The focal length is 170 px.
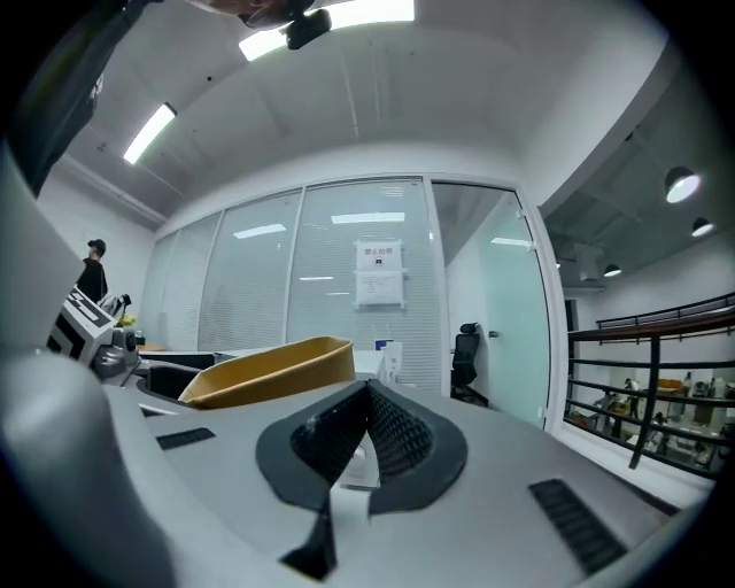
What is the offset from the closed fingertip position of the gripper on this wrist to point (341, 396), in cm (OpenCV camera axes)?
(-0.8, 0.2, -2.1)

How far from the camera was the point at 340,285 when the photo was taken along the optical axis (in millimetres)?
1177

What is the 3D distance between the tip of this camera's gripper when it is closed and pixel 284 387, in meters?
0.058

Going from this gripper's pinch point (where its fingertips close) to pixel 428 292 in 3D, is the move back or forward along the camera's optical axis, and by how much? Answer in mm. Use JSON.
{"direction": "forward", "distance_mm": 985}

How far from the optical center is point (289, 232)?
133.0cm

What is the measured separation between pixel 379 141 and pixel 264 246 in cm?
152.8

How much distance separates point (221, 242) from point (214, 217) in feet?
1.633

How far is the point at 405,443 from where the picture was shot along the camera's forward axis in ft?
0.203

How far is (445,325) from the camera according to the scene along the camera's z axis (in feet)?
3.332

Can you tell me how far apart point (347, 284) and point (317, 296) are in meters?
0.230

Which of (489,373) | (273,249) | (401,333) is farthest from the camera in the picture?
(489,373)

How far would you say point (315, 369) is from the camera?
5.02 inches

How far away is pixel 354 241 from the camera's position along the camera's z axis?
1231mm

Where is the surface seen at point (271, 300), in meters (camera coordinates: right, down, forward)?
(-0.750, 0.037, 1.229)

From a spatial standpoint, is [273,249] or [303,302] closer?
[303,302]

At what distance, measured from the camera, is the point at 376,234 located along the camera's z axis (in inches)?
47.98

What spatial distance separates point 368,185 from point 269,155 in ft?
4.914

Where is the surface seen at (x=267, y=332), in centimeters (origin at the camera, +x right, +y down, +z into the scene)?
(-77.1, 27.8, 118.3)

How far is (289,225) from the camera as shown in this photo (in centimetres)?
134.6

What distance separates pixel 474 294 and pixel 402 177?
113.9 cm

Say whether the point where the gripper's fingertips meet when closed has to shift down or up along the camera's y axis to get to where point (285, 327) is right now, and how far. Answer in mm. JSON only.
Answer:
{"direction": "down", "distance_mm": 179}

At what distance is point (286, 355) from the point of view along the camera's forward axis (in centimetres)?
20.8

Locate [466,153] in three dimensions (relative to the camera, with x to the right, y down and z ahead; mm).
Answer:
(953, -1395, 1283)

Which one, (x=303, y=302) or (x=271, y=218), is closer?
(x=303, y=302)

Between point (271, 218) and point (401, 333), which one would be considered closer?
point (401, 333)

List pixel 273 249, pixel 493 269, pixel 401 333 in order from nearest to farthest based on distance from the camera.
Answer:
pixel 401 333
pixel 493 269
pixel 273 249

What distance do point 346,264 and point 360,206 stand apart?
51.1cm
